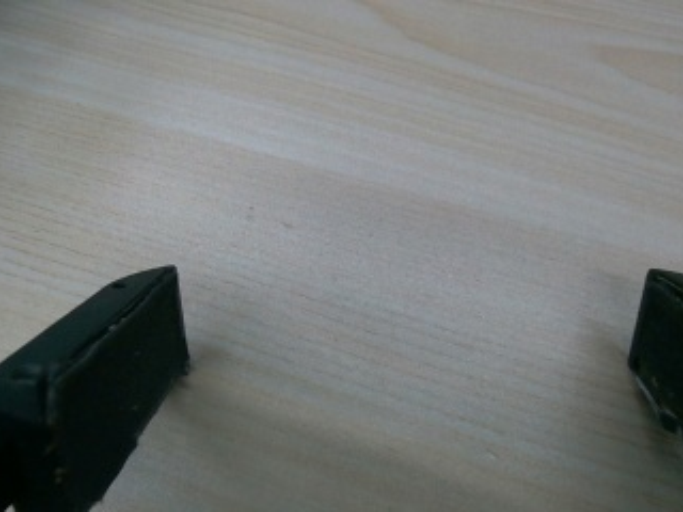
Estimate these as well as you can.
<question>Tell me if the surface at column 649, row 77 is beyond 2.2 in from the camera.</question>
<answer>yep</answer>
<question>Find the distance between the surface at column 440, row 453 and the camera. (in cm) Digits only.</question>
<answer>8.7</answer>
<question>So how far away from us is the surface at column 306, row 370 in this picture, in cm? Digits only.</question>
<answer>9.6</answer>
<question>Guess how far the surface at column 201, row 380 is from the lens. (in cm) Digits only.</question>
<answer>9.6</answer>
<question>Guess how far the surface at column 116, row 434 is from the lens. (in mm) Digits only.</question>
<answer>66</answer>
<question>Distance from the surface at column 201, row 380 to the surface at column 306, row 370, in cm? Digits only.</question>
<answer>2.1</answer>
